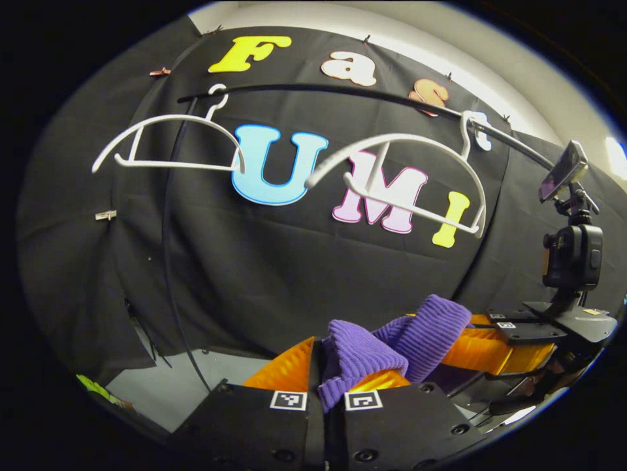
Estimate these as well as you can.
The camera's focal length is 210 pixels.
Question: Depth of the point at <358, 220> from the viewer?
Answer: approximately 28.2 inches

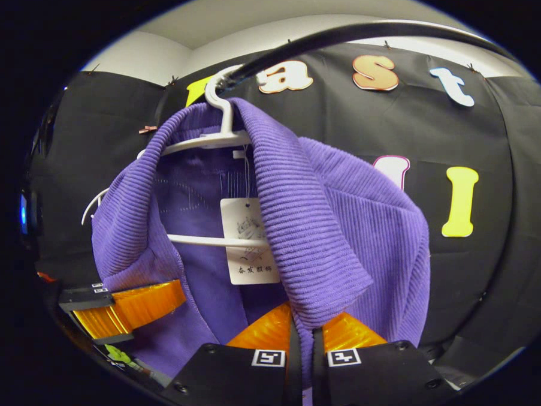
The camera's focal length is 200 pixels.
Question: Depth of the point at <413, 155> from the viewer?
Answer: approximately 18.9 inches

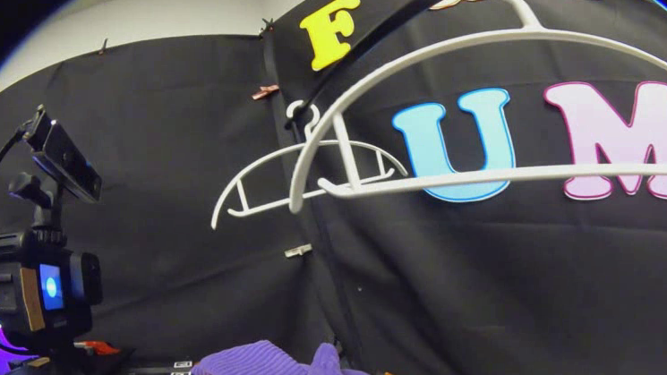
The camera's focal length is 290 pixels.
Question: Depth of the point at <131, 285> from the viewer?
Answer: approximately 22.0 inches

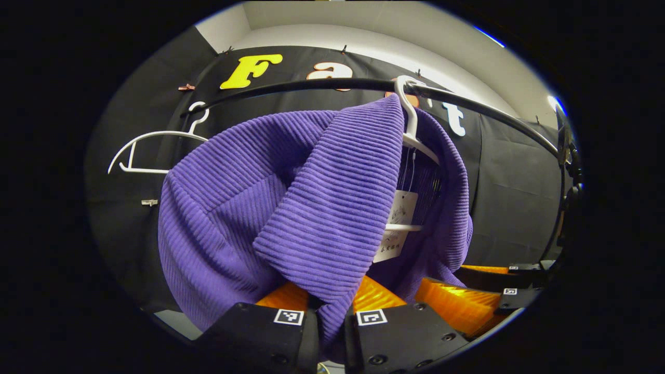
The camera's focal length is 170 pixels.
Question: Depth of the point at <332, 86> from the viewer?
Answer: approximately 6.2 inches

